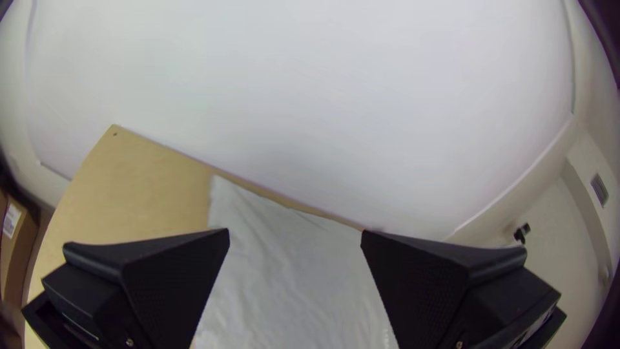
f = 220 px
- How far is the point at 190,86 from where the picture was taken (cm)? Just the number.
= 33.9
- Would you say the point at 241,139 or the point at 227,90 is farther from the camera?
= point at 241,139
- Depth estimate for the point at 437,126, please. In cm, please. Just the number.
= 45.3
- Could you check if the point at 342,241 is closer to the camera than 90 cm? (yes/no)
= yes
